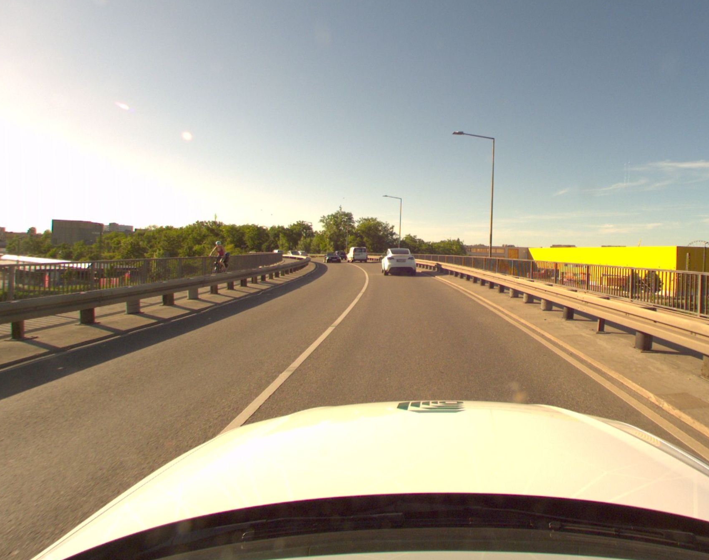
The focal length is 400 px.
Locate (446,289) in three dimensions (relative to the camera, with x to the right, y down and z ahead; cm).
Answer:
(355, 37, 1500)

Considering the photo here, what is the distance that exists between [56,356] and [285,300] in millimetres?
6841

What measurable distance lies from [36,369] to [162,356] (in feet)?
4.66

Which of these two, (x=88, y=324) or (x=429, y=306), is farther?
(x=429, y=306)

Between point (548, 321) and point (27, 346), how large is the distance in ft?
28.7

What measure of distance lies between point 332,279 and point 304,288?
15.0ft

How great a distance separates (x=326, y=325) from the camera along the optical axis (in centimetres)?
849

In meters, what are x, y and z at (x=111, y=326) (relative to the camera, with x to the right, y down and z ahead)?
(-4.61, 0.84, 8.98)

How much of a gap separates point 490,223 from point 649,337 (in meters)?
20.1

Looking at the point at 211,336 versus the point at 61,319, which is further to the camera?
the point at 61,319

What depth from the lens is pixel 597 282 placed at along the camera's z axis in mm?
11470

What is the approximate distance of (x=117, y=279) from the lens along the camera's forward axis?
46.4 ft

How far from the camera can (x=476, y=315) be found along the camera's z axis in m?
9.12

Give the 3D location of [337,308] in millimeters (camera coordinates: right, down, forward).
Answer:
(-352, 719, 10981)

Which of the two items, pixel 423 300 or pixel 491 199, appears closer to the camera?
pixel 423 300

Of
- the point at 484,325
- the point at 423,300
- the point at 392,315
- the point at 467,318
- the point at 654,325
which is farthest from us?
the point at 423,300

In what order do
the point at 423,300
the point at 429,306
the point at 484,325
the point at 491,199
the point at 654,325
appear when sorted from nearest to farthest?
the point at 654,325 < the point at 484,325 < the point at 429,306 < the point at 423,300 < the point at 491,199

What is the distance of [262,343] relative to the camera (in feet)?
23.8

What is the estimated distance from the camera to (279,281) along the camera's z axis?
66.2 feet

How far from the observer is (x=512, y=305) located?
10.0 metres

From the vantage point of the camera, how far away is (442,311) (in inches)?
390

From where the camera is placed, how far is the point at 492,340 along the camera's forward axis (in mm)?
6641

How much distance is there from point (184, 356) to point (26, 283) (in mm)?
6776
